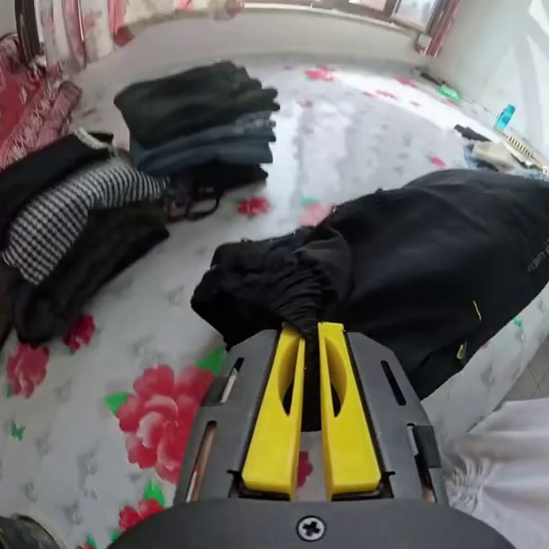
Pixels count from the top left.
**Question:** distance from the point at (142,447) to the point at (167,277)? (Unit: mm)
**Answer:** ~373 mm

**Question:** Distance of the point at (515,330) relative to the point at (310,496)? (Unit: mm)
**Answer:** ~732 mm

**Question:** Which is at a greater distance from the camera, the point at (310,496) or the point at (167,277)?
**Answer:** the point at (167,277)

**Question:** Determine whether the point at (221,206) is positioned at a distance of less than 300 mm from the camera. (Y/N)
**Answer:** N

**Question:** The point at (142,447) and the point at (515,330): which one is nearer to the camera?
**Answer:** the point at (142,447)

